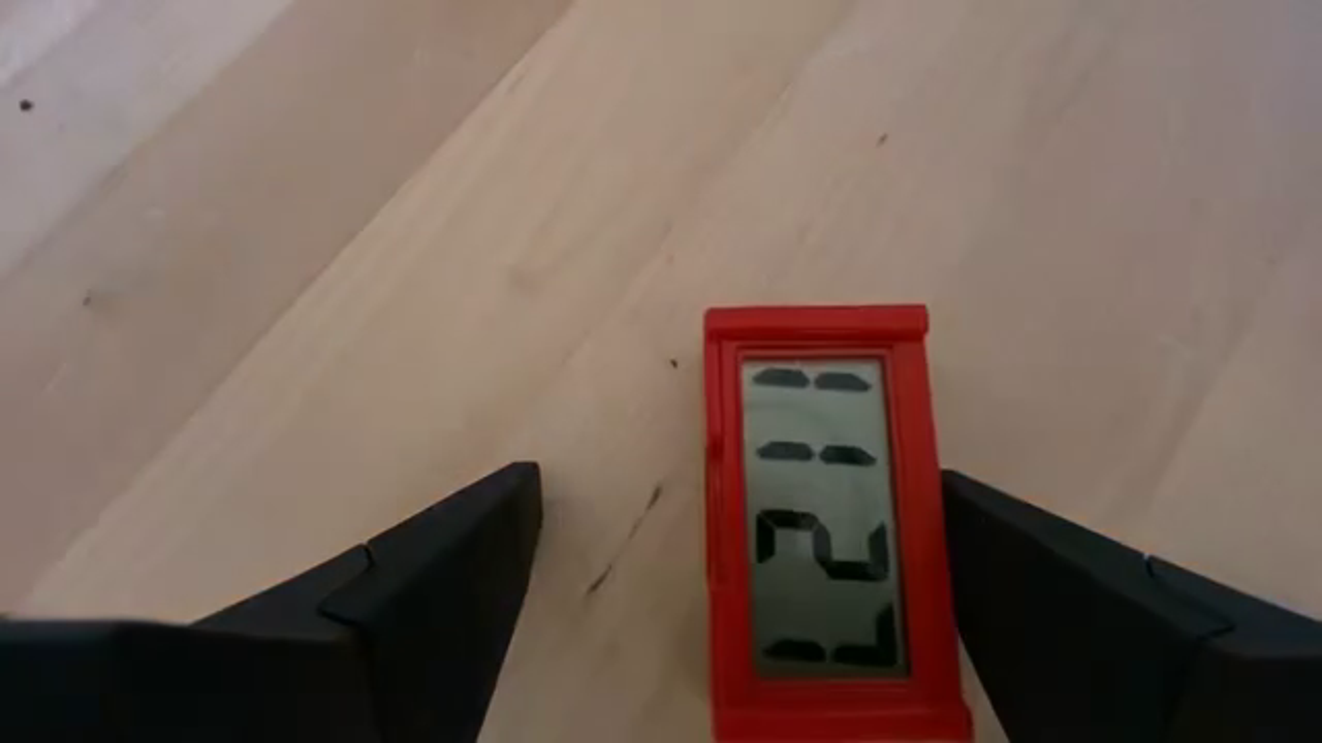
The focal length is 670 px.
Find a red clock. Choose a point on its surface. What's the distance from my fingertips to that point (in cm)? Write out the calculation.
Where the fingertips would meet: pixel (729, 495), depth ≈ 11.0 cm
Red clock: pixel (829, 514), depth ≈ 9.8 cm
Forward = object depth - fingertip depth = 9.8 - 11.0 = -1.2 cm
Right of the fingertips ≈ 1.4 cm
Down from the fingertips ≈ 0.1 cm
Distance = √(forward² + right² + down²) = √((-1.2)² + 1.4² + 0.1²) = 1.8 cm
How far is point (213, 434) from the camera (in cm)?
11.3
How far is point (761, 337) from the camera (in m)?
0.103
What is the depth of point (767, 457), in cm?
10.0
